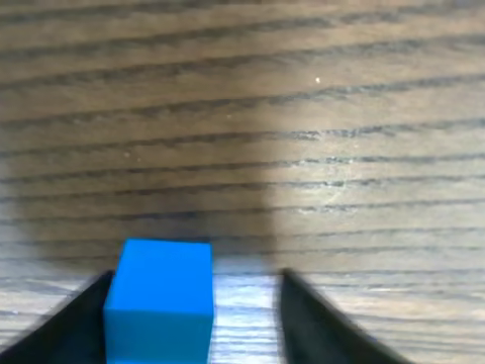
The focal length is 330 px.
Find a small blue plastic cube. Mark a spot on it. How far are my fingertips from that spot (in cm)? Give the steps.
Where the fingertips would meet: pixel (195, 287), depth ≈ 9.9 cm
Small blue plastic cube: pixel (159, 307), depth ≈ 7.7 cm
Ahead = object depth - fingertip depth = 7.7 - 9.9 = -2.2 cm
Right of the fingertips ≈ -0.9 cm
Down from the fingertips ≈ -0.2 cm
Straight-line distance = √(ahead² + right² + down²) = √((-2.2)² + (-0.9)² + (-0.2)²) = 2.4 cm
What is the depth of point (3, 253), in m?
0.104
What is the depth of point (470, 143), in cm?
8.9
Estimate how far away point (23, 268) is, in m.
0.107
